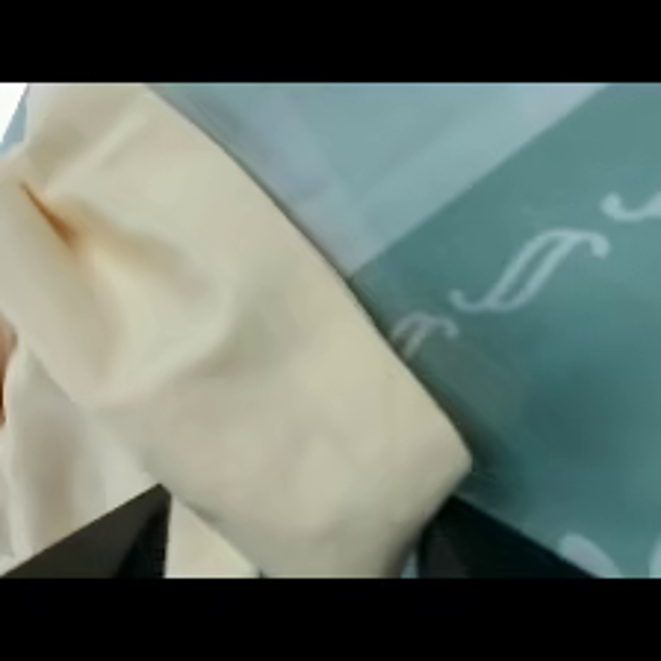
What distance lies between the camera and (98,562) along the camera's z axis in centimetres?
14.2

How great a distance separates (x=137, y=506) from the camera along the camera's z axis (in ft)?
0.588
